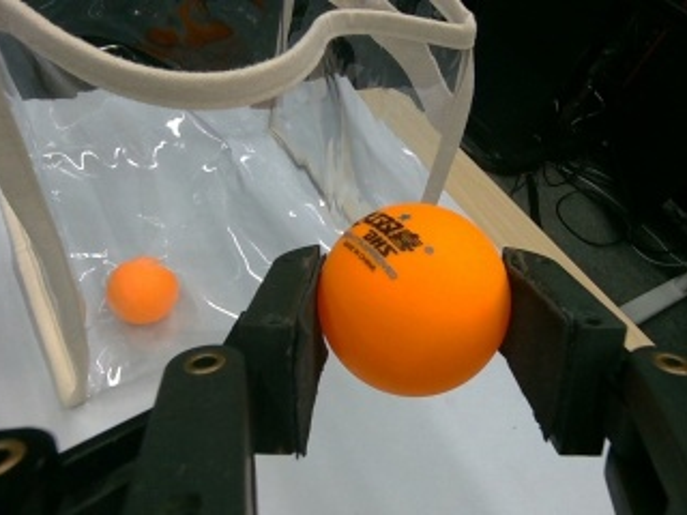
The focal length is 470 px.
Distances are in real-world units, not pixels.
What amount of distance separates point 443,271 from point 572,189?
1.833 m

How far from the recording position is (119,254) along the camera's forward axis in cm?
32.7

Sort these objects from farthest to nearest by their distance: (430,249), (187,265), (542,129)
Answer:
1. (542,129)
2. (187,265)
3. (430,249)

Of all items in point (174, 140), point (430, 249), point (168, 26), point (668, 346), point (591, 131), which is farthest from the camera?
point (591, 131)

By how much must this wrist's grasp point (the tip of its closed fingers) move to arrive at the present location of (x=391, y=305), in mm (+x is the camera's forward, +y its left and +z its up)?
(-39, 8, -1)

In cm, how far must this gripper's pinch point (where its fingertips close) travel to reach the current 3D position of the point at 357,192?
31.8

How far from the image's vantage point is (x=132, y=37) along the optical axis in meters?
0.364

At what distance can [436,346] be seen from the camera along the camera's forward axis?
0.073 metres

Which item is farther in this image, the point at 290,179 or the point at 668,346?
the point at 668,346

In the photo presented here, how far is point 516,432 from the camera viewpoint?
1.013 ft

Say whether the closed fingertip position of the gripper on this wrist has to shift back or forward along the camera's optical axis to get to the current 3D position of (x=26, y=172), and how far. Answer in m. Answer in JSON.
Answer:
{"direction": "forward", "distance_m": 0.039}

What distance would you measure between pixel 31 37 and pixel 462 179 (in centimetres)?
44.7

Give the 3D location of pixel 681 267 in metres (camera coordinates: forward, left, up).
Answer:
(1.499, -1.143, -0.032)

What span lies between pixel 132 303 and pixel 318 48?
0.611 ft

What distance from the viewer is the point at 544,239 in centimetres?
48.5

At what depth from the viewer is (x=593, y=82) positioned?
5.313 ft

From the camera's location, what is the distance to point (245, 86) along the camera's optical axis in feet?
0.425

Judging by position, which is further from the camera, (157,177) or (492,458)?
(157,177)

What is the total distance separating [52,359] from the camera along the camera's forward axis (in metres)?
0.269

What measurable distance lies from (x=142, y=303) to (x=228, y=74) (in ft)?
0.623

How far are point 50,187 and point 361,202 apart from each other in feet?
0.778

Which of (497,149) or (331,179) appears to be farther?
(497,149)

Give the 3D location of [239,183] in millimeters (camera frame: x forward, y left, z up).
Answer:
(396, 86, 62)

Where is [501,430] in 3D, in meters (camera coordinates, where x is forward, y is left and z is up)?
(0.307, -0.106, -0.116)

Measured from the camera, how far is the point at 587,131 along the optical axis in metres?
1.778

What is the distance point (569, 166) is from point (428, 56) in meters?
1.786

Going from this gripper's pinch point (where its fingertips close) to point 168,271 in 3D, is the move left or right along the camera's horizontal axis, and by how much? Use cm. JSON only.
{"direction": "left", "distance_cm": 12.2}
